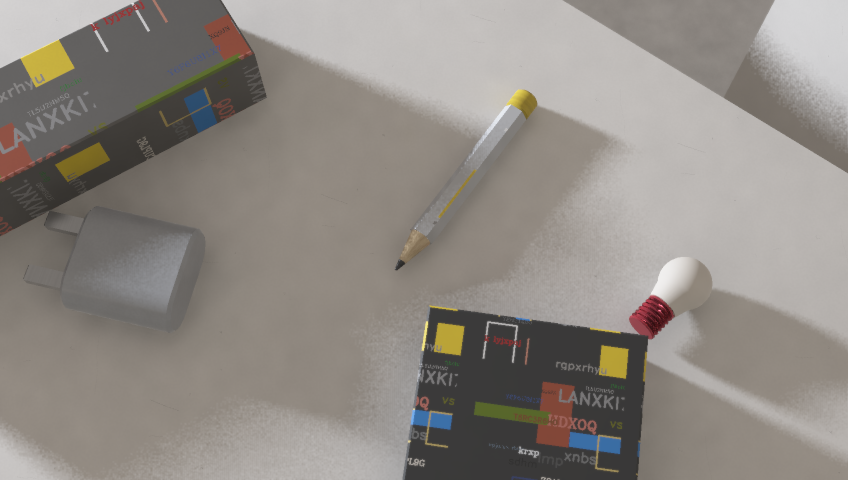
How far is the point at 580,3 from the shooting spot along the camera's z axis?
3.460ft

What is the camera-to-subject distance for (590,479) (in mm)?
372

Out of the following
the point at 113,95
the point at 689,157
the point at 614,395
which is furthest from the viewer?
the point at 689,157

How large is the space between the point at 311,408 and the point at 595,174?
0.144 m

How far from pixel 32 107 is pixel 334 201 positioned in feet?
0.385

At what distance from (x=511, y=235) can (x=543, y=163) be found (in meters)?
0.033

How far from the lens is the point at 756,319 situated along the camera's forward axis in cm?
42.0

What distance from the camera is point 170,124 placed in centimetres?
43.0

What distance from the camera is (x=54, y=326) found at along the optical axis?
0.419 meters

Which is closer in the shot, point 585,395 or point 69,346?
point 585,395

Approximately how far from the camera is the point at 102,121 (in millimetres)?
409

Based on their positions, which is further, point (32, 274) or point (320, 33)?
point (320, 33)

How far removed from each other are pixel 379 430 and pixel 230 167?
0.121m

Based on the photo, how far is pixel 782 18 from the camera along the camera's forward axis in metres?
0.534

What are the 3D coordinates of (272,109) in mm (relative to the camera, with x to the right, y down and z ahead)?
(-61, -53, 452)

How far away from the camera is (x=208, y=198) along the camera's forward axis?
438 millimetres

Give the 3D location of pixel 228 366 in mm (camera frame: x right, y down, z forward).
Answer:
(-73, 47, 414)
